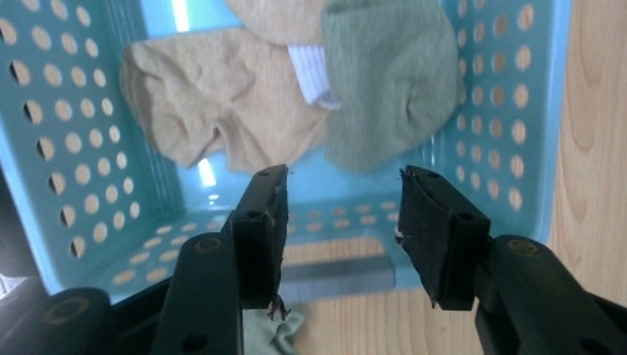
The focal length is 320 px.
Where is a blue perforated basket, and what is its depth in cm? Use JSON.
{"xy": [114, 206], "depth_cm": 17.1}
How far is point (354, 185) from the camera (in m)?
0.21
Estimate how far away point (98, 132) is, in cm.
16.4
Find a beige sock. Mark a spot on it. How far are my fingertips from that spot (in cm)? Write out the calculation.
Where the fingertips would meet: pixel (338, 196), depth ≈ 11.2 cm
Beige sock: pixel (212, 92), depth ≈ 18.6 cm
Ahead = object depth - fingertip depth = 18.6 - 11.2 = 7.4 cm
Right of the fingertips ≈ -6.7 cm
Down from the fingertips ≈ -5.6 cm
Distance = √(ahead² + right² + down²) = √(7.4² + (-6.7)² + (-5.6)²) = 11.4 cm
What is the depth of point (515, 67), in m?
0.13
